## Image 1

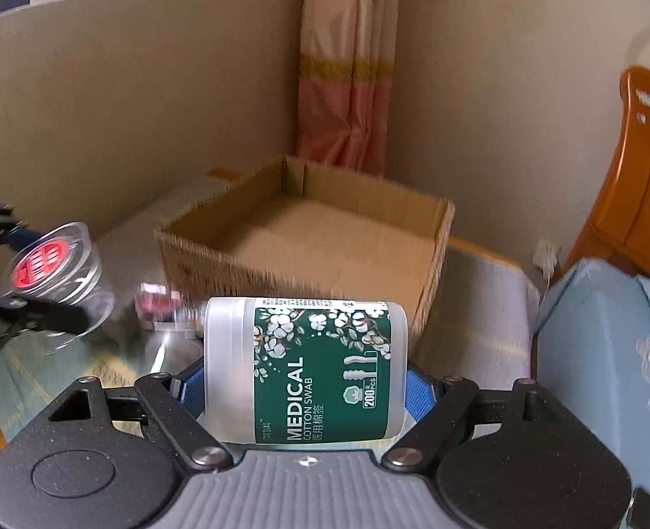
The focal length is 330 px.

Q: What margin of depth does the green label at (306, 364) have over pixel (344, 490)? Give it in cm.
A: The gap is 6.3 cm.
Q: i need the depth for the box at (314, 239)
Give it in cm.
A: 40.7 cm, roughly.
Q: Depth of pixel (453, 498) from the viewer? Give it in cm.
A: It's roughly 4.1 cm from the lens.
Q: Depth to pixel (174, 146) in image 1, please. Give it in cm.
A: 53.8 cm from the camera.
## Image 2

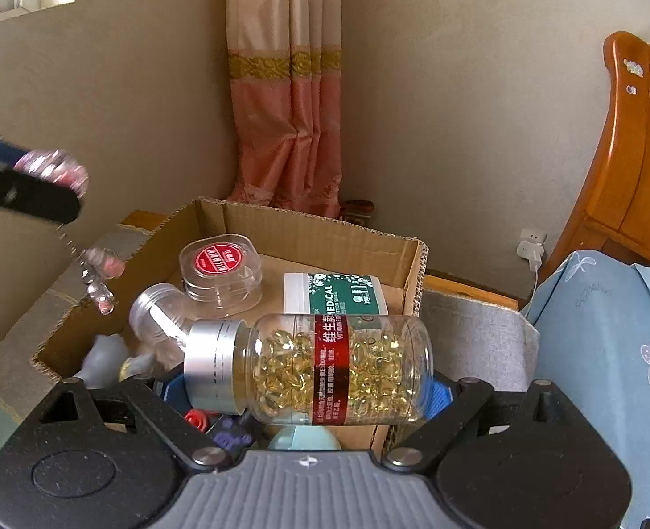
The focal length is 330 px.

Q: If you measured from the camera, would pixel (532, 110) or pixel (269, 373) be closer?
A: Pretty sure it's pixel (269, 373).
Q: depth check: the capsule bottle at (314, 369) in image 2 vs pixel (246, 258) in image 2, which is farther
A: That's pixel (246, 258) in image 2.
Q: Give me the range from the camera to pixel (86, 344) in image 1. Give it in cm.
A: Around 26.3 cm.
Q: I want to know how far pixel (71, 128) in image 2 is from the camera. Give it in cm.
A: It's 34.0 cm away.
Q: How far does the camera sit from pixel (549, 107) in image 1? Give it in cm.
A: Estimated at 74.4 cm.
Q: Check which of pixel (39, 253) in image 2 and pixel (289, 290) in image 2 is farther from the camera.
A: Pixel (39, 253) in image 2 is more distant.
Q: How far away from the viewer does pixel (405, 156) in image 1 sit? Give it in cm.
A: That's 106.1 cm.
